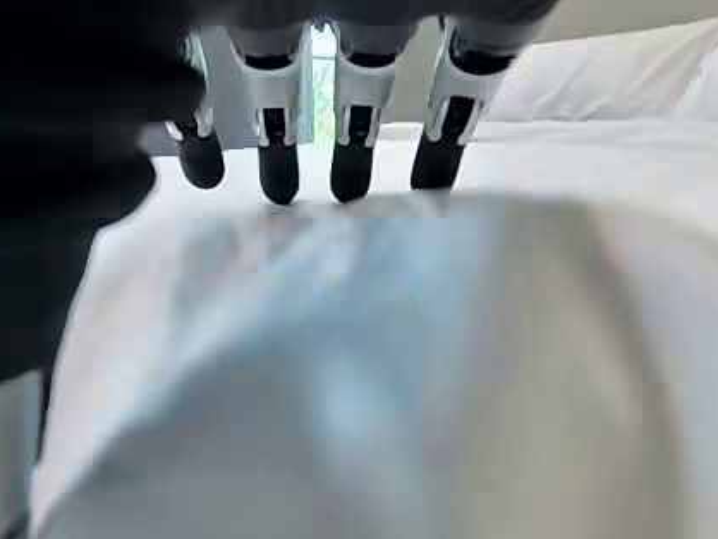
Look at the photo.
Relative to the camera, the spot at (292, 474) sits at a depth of 91 mm.
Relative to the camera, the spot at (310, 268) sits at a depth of 152 mm.
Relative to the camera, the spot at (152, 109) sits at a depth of 58 mm.
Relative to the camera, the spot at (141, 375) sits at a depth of 111 mm.
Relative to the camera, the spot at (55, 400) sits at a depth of 102 mm.
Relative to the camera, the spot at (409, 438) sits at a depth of 100 mm.
